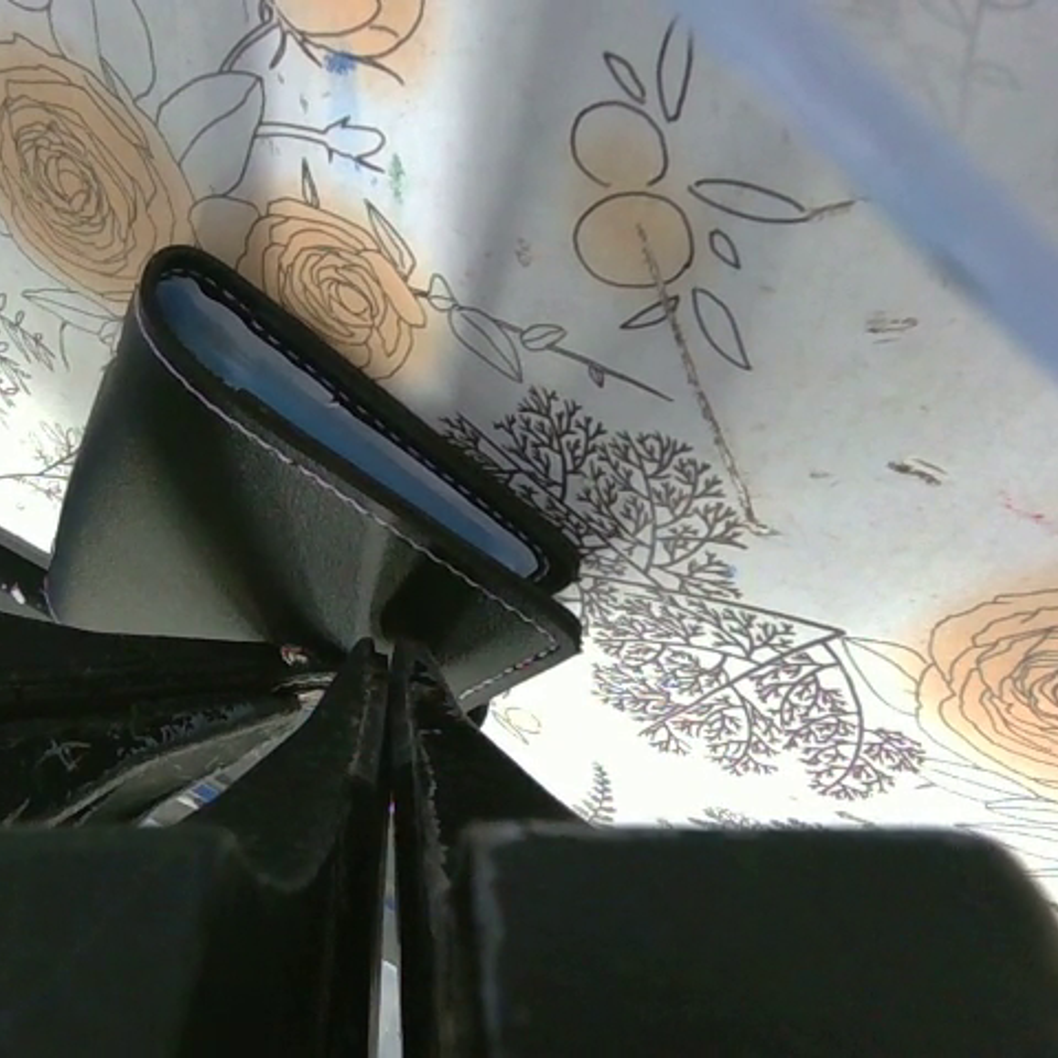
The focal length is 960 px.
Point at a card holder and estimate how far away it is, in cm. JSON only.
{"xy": [281, 519], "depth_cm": 13.9}
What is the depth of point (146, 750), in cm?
13.0
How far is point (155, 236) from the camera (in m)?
0.133
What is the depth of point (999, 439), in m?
0.094
